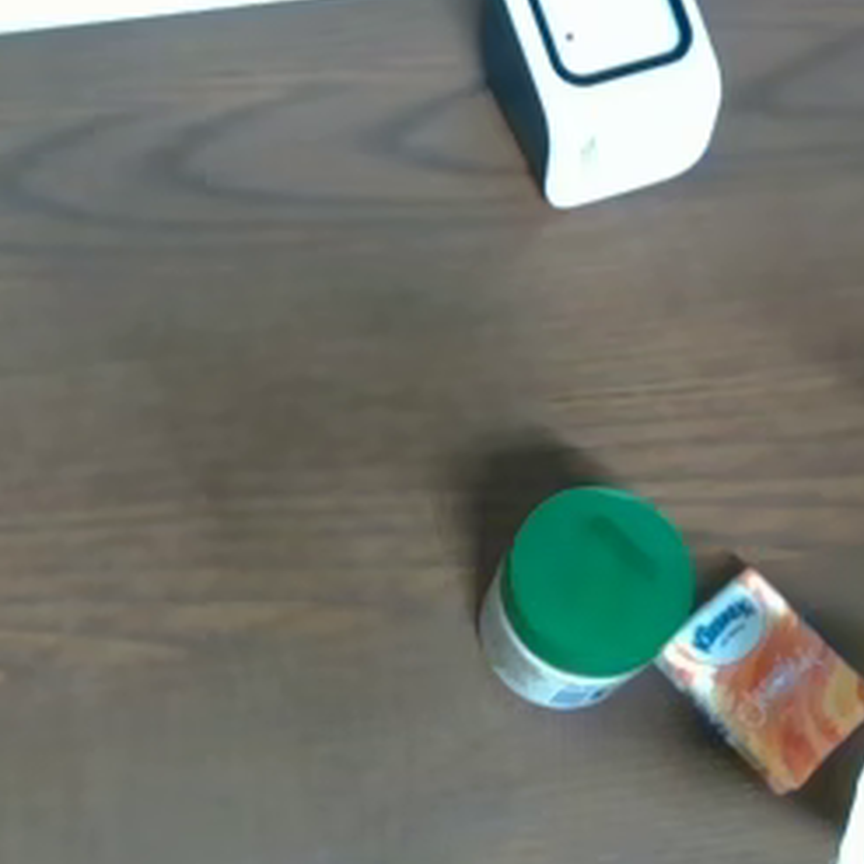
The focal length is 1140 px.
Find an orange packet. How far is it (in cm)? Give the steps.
Position in the image: (750, 659)
Edges: (719, 727), (813, 633)
Size in the image = sqrt((813 - 719)^2 + (727 - 633)^2) = 133 px
Actual size ≈ 5.4 cm
Depth = focal length * actual size / size in the image = 1140 * 5.4 / 133 = 46.3 cm
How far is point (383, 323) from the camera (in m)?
0.544
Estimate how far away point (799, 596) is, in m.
0.491
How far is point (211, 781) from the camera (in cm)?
45.9
